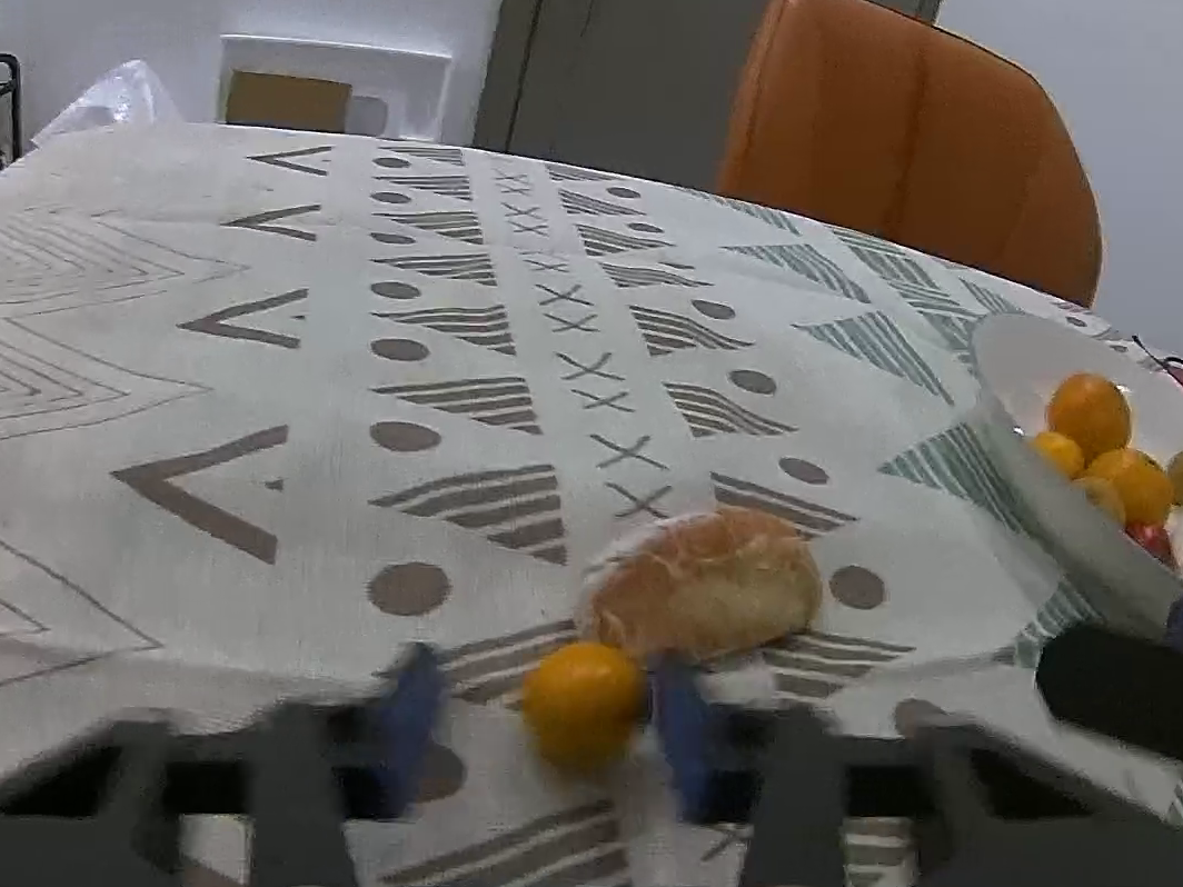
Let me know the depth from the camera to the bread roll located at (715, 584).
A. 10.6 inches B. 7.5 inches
B
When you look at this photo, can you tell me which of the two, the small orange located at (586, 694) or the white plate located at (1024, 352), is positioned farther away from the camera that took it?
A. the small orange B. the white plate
B
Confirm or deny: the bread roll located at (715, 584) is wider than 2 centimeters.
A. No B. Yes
B
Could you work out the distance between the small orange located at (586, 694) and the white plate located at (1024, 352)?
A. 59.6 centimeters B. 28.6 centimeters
B
